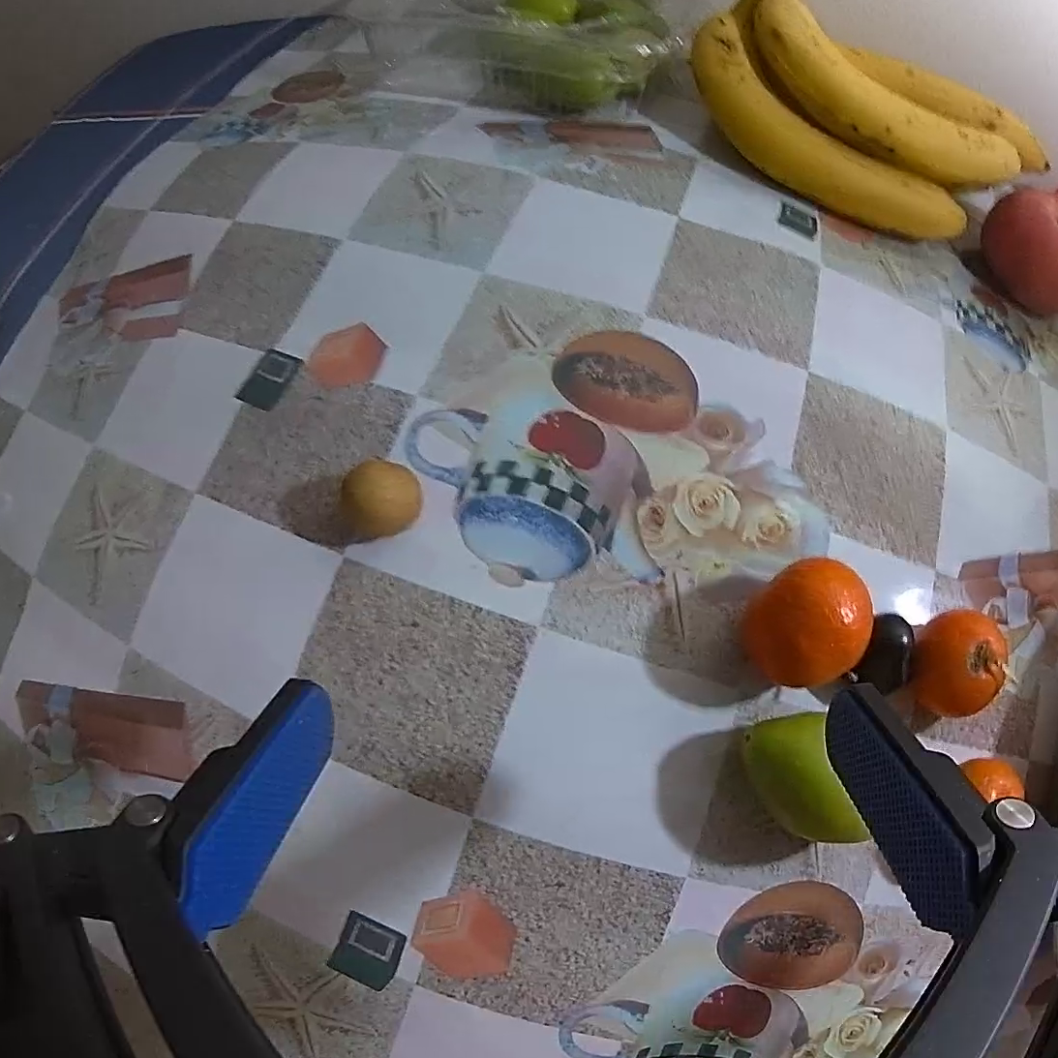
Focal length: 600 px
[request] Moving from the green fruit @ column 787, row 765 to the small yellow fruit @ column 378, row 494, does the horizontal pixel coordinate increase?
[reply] No.
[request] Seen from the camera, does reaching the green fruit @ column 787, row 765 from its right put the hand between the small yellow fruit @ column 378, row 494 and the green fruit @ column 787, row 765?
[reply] No.
